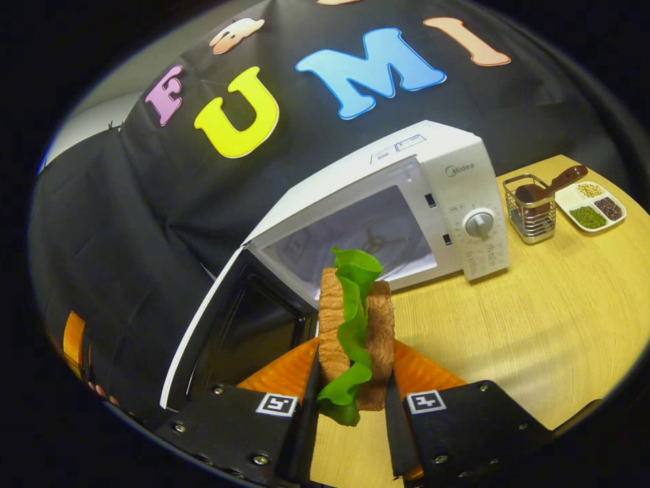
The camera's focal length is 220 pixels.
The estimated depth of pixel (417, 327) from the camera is 0.288 m.
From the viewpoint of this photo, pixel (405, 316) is 0.316 m away.
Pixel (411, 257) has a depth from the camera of 0.356 m.
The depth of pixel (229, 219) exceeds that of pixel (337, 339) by 0.686 m.
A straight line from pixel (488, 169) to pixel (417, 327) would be 0.270 m long.
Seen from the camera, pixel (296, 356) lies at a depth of 0.114 m.
